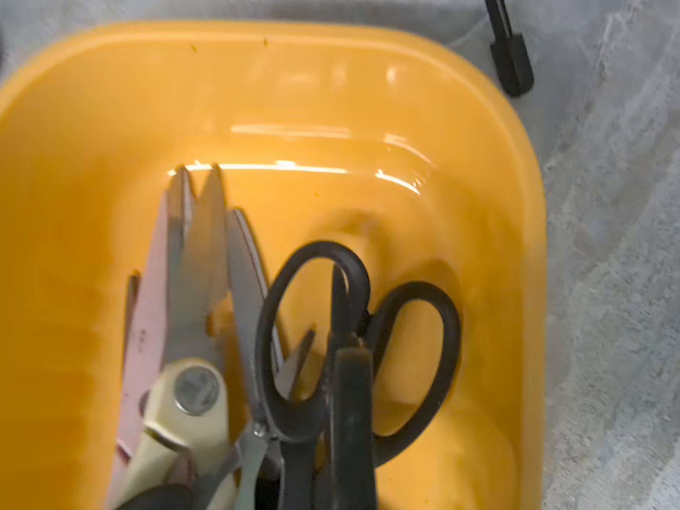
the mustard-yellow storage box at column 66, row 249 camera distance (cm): 16.4
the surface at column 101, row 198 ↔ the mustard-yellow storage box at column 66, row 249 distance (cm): 2.2
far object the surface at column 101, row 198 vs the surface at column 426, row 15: surface at column 426, row 15
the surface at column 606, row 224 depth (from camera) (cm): 18.8
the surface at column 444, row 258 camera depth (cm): 18.4
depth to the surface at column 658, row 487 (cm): 16.8
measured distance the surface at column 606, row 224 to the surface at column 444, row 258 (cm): 6.6
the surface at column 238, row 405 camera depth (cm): 17.5
